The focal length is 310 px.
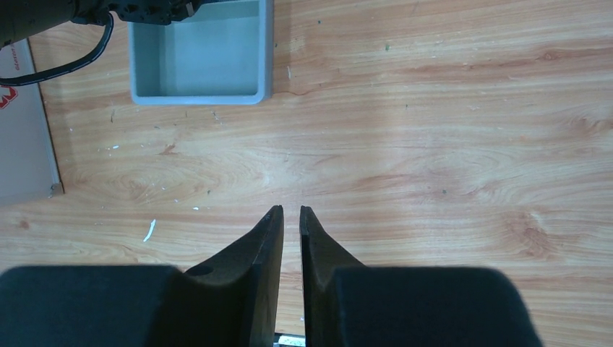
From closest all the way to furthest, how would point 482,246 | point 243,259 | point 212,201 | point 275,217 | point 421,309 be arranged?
point 421,309
point 243,259
point 275,217
point 482,246
point 212,201

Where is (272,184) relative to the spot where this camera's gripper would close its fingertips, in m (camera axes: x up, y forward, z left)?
(0.006, 0.166, 0.025)

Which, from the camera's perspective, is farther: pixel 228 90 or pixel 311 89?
pixel 228 90

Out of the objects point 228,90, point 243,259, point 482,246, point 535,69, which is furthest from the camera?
point 228,90

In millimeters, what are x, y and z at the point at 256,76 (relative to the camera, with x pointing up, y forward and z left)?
(93, 305, 47)

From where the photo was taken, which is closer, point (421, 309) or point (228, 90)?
point (421, 309)

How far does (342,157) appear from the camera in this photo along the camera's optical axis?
11.54 inches

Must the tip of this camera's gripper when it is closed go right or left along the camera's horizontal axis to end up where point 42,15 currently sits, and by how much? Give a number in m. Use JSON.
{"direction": "left", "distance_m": 0.132}

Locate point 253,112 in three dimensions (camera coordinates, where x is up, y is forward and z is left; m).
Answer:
(0.060, 0.312, 0.050)

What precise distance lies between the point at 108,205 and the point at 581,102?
0.483 m

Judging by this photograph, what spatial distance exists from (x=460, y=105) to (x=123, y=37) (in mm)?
357

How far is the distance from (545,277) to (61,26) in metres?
0.567

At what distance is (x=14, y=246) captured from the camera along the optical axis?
43.1 centimetres

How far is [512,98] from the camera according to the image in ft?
0.819

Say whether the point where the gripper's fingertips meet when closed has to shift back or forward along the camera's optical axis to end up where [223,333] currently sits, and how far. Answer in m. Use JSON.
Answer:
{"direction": "back", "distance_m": 0.095}

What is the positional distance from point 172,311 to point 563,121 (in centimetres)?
30.7

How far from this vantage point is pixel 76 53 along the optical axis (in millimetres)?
363

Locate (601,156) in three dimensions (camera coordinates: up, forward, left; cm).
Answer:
(1.2, 23.8, -23.0)

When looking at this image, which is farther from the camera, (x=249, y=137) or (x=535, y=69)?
(x=249, y=137)

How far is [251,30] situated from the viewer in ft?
0.990

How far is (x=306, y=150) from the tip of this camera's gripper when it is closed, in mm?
158

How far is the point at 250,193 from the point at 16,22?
21.4 cm

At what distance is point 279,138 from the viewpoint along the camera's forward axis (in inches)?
12.11

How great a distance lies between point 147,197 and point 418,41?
1.077ft

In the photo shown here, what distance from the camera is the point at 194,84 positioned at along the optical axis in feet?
1.063

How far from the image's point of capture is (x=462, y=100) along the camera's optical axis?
26.0 centimetres

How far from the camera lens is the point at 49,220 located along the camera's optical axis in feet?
1.336
